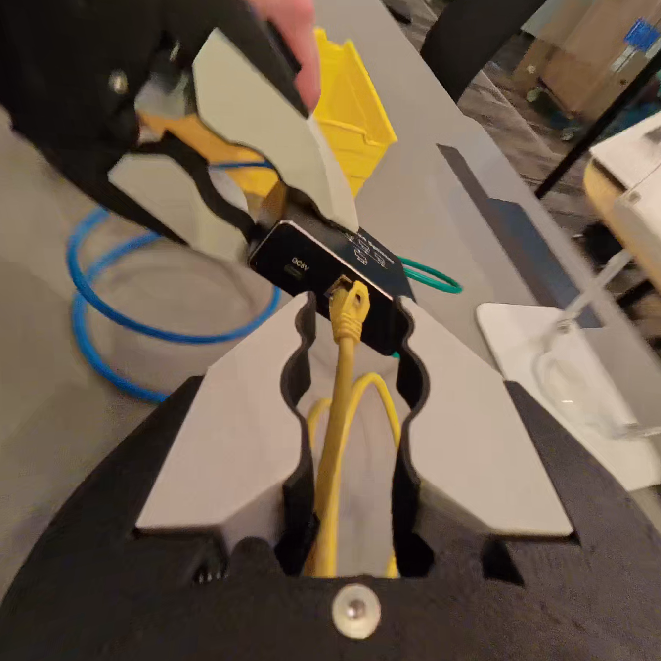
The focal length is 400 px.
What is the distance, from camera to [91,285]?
11.92 inches

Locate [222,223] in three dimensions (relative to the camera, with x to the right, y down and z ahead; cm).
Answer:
(-4.7, -4.7, 18.1)

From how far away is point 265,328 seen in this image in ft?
0.370

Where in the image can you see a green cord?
[434,279]

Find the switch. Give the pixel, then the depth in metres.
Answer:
(316, 258), 0.163 metres

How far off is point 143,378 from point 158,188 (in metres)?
0.150

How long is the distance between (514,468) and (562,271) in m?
0.609

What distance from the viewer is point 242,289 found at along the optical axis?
0.350 meters

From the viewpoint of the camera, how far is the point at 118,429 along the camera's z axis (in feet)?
0.831

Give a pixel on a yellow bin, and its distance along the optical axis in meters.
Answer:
[352,110], 0.478 meters

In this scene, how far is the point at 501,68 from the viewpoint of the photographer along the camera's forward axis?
395.4 centimetres

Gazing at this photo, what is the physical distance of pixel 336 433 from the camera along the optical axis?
0.129 m

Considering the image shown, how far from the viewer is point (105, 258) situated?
0.316 metres

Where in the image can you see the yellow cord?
[344,376]

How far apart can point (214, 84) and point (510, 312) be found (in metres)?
0.415

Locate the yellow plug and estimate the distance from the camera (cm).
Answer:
(348,299), 15.9 cm

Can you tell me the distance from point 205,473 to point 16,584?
0.092 feet

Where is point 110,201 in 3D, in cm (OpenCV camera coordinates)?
(-9.1, -5.4, 17.4)

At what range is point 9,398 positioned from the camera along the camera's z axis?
244mm
